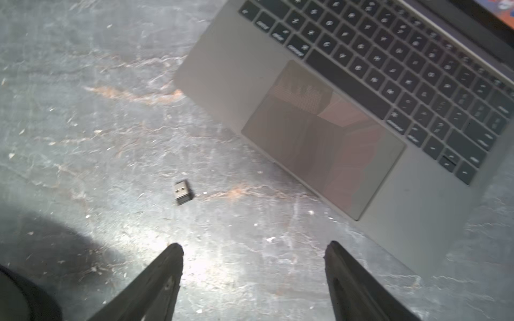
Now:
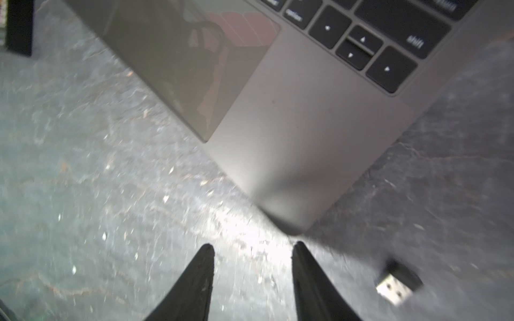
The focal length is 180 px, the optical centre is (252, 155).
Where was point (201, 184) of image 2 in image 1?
[49, 145]
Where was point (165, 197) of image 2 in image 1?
[11, 155]
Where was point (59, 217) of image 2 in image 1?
out of view
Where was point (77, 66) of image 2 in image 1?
out of view
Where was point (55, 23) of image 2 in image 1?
out of view
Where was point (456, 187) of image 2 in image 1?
[200, 152]
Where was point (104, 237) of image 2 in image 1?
out of view
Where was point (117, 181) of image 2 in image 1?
out of view
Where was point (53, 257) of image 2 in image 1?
out of view
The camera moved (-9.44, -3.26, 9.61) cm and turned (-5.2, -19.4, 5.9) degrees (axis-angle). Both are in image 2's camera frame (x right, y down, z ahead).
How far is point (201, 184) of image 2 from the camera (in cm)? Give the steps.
Same point in image 1: (49, 145)
Lens distortion: small
Without the rotation = (49, 145) rotated by (5.2, 19.4, -5.9) degrees = (151, 146)
Disparity in x = 151 − 201 = -50 px
Pixels from centre = 151 − 252 = -101 px
Depth = (focal length × move right − pixels from centre × move ahead) / disparity = (180 × (-9.44) − (-101) × 9.61) / (-50) = (-1699.2 − (-970.61)) / (-50) = -728.59 / (-50) = 14.6 cm
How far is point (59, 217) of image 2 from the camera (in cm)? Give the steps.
Same point in image 1: out of view, so can't triangulate
Estimated depth ≈ 21.4 cm
